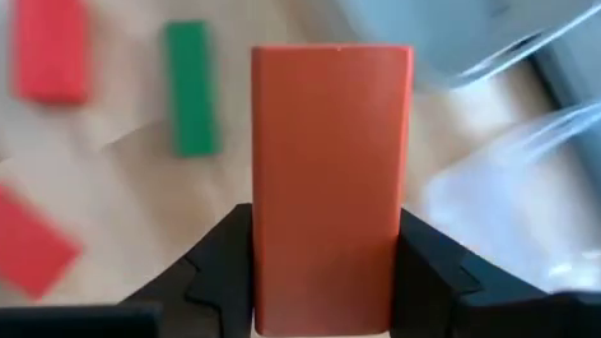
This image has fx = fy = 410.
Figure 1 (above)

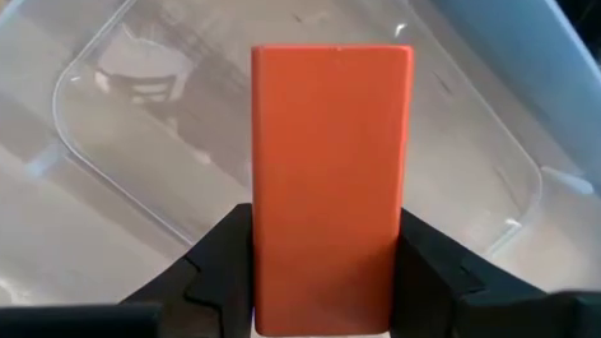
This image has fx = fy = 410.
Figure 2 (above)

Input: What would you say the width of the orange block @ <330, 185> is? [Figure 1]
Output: about 2.8cm
